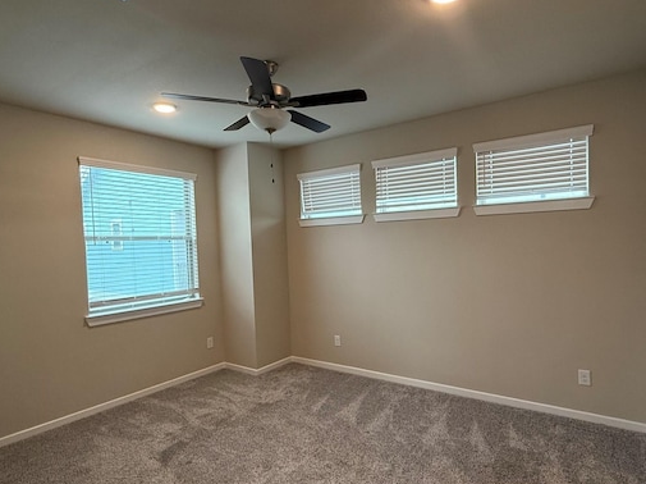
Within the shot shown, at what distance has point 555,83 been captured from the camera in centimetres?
300

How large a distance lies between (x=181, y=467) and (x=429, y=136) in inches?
130

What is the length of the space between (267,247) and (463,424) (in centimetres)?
268

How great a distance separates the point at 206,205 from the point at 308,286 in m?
1.48

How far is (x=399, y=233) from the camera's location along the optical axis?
3964 mm

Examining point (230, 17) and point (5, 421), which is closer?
point (230, 17)

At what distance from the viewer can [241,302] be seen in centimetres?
458

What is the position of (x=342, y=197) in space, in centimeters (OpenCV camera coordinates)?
(22, -47, 439)

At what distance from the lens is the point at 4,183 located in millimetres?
3169

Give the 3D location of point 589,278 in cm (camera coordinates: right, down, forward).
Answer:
(202, 28, 298)

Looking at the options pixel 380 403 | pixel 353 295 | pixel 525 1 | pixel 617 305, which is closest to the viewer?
pixel 525 1

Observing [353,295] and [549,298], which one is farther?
[353,295]

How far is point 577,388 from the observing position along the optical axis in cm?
304

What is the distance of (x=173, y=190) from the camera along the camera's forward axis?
14.3 ft

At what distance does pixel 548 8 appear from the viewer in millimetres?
2018

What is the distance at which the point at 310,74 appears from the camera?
9.01ft

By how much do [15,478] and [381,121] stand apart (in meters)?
3.85

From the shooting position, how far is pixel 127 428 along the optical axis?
327cm

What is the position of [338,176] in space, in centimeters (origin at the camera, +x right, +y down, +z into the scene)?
(17, -71, 440)

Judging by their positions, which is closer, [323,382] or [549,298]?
[549,298]

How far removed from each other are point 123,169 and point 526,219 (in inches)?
142

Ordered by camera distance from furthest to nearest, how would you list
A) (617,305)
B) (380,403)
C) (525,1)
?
1. (380,403)
2. (617,305)
3. (525,1)

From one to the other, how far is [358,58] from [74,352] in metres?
3.27
